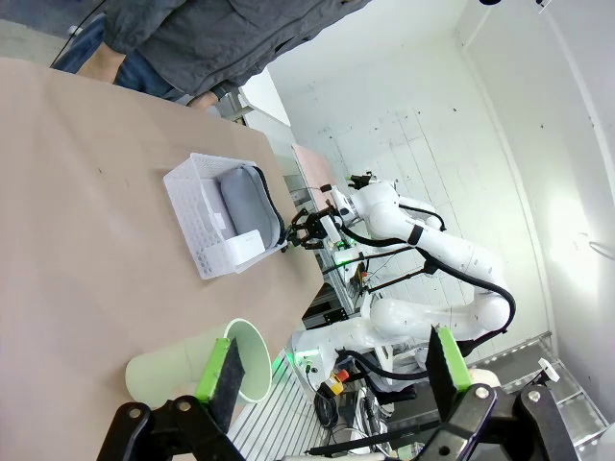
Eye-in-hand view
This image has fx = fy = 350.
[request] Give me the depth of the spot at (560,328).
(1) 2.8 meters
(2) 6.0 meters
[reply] 1
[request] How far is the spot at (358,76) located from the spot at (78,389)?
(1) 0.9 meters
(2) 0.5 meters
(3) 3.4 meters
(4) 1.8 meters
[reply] 3
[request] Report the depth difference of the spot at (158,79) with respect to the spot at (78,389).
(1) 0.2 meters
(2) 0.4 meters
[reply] 2
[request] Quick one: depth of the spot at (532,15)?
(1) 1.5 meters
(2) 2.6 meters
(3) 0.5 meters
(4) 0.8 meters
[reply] 1
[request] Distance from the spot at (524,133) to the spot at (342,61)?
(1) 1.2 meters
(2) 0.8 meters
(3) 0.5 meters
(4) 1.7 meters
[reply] 4
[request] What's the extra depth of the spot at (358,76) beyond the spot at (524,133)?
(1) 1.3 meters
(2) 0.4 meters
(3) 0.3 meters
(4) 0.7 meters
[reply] 4
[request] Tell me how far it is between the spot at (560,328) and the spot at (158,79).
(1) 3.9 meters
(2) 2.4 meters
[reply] 1
